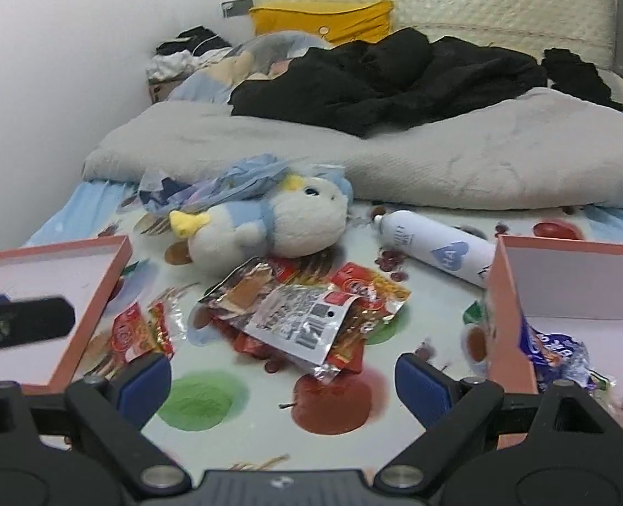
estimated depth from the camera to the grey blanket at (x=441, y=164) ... 64.3 centimeters
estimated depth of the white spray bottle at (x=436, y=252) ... 51.8 centimeters
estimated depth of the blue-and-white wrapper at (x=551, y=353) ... 30.4 centimeters
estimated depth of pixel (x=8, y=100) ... 97.5 centimeters
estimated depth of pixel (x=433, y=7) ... 156.8 centimeters
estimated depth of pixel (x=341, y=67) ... 84.2 centimeters
